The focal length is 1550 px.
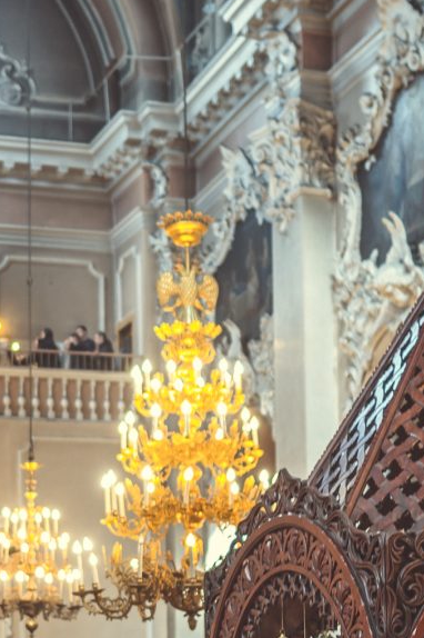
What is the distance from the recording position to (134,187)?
24.7 meters

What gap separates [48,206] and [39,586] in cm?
1179

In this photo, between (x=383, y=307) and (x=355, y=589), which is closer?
(x=355, y=589)

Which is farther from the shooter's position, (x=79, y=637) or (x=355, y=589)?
(x=79, y=637)

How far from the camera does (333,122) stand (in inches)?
733

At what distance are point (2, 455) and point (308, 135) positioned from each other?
7.77m

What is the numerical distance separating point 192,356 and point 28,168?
45.9 feet

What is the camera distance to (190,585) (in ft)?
35.8

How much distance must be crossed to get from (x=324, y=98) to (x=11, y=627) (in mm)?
9204

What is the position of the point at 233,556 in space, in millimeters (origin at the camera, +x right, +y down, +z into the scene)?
(97, 1050, 6829)

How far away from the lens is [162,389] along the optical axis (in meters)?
11.2

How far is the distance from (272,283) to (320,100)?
2.36m

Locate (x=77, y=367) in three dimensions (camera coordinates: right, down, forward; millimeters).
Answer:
(-2134, 764, 24512)

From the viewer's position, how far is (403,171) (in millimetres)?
16757

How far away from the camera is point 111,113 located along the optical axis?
84.8 ft

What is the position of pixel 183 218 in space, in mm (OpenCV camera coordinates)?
(-215, -748, 11755)

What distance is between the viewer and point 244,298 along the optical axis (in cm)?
2098

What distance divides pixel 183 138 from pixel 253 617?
17.2 m

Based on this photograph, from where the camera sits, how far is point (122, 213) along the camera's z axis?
83.4ft

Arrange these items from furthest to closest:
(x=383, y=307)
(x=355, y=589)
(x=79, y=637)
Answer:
(x=79, y=637) → (x=383, y=307) → (x=355, y=589)

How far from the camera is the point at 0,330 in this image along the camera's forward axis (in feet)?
82.0

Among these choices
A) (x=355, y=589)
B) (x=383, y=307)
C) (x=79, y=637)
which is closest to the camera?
(x=355, y=589)
